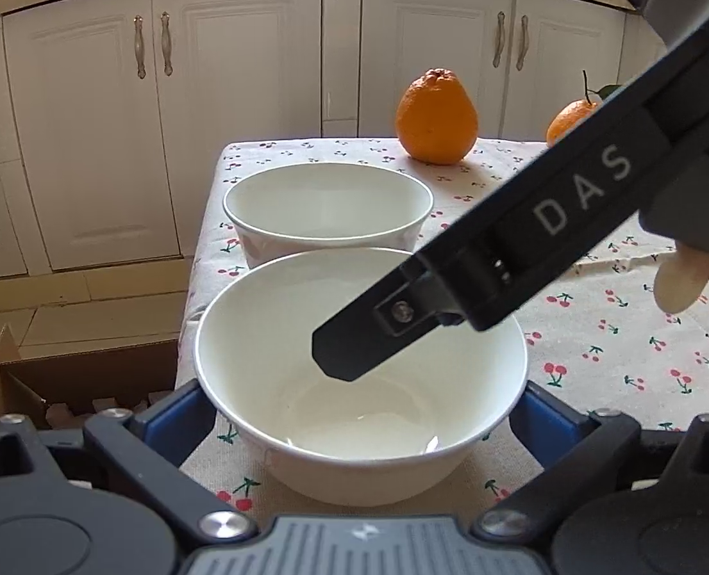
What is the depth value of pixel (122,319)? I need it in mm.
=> 1137
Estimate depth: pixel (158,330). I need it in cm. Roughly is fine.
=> 112
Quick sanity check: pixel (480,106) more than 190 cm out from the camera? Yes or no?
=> No
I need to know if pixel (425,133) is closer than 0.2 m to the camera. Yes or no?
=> No
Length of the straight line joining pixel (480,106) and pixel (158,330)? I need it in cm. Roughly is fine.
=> 98
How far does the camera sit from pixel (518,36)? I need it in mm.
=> 1023
